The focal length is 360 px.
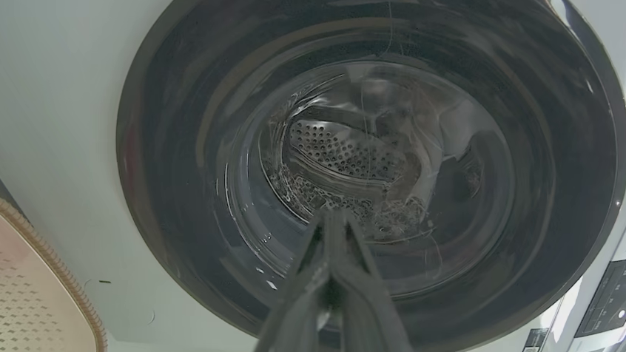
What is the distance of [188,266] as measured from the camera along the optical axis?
418 millimetres

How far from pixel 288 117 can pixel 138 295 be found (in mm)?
359

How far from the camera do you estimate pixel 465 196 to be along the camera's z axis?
0.376 metres

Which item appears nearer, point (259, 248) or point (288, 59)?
point (288, 59)

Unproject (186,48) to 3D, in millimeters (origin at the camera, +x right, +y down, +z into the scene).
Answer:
(-103, -104, 307)

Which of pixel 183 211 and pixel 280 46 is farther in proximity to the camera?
pixel 183 211

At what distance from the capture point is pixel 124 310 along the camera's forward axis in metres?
0.552

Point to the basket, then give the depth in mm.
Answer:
[24, 339], 432 mm

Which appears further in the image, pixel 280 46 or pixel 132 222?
pixel 132 222

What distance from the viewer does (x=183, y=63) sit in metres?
0.314

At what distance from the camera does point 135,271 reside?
49.5 centimetres

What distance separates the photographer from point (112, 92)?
1.177ft

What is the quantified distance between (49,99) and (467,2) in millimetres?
398

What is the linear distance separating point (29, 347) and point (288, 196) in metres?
0.373

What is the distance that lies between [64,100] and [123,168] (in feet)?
0.311

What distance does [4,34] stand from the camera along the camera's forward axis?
34.9 centimetres

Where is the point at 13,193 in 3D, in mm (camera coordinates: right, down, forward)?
(-375, 22, 455)

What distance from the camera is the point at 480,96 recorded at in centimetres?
30.7
